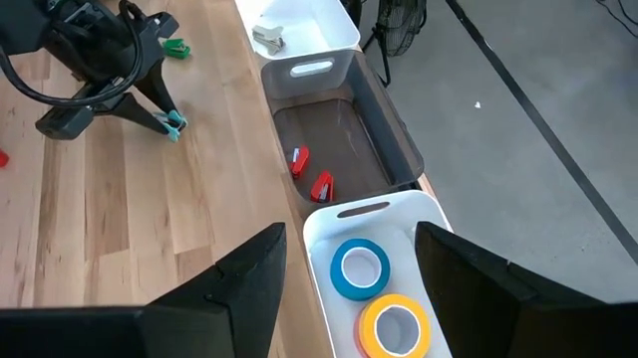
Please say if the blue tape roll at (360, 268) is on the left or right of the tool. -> Right, as far as I can tell.
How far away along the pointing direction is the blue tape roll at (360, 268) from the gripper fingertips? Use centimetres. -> Approximately 19.2 cm.
